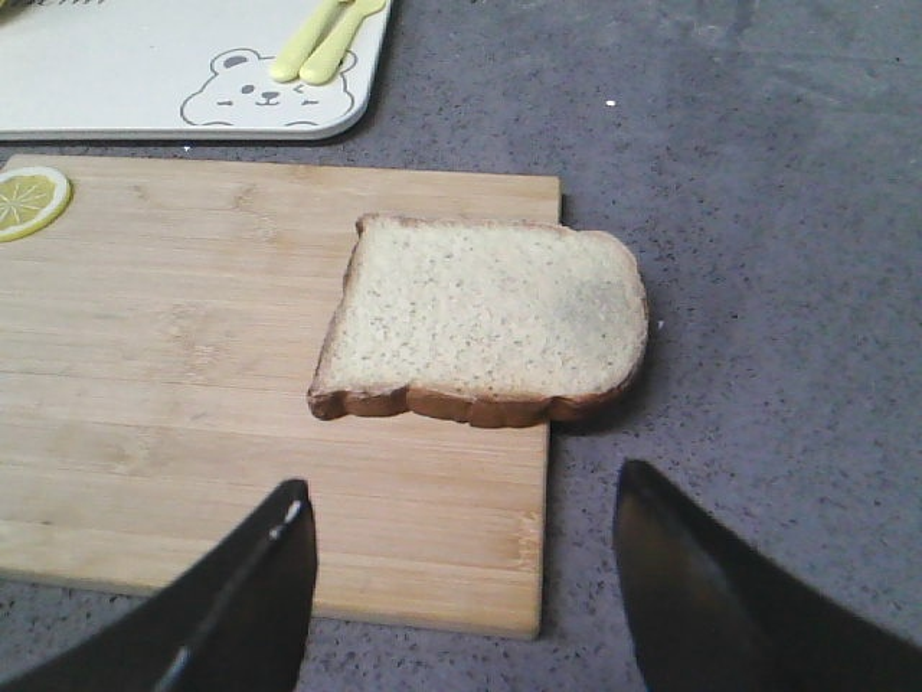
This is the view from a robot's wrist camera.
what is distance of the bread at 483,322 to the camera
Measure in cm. 31.0 cm
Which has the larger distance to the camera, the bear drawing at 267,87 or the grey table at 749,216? the bear drawing
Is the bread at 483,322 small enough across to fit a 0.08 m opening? no
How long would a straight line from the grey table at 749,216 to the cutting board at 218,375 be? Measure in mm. 286 mm
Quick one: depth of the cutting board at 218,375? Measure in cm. 32.0 cm
